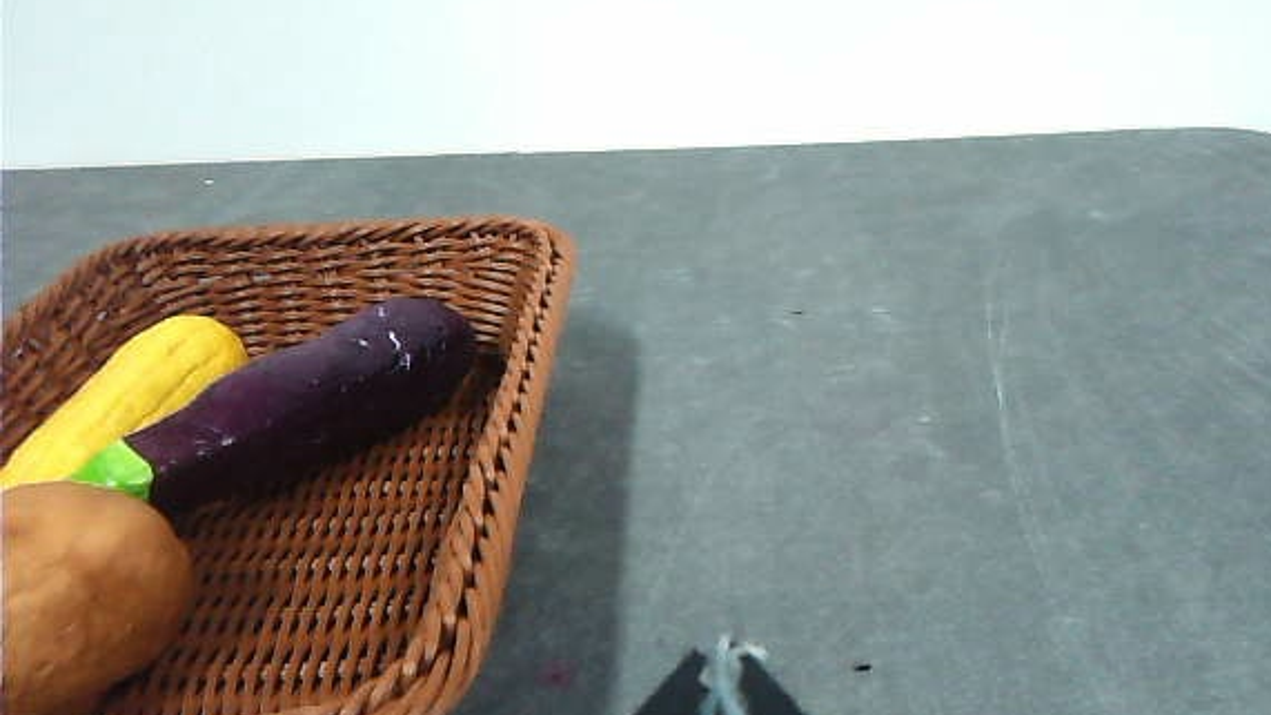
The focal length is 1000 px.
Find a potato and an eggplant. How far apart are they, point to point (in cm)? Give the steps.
Potato: at (96, 564), depth ≈ 24.2 cm
Eggplant: at (314, 402), depth ≈ 32.8 cm
Gap across the image ≈ 4.9 cm
Depth gap = 32.8 − 24.2 = 8.6 cm
Straight-line distance = √(gap across the image² + depth gap²) = √(4.9² + 8.6²) = 9.9 cm
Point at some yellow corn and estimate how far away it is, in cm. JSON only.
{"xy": [161, 368], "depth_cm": 33.6}
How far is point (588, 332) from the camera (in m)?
0.477
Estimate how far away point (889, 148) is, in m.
0.714
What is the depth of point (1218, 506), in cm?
35.4
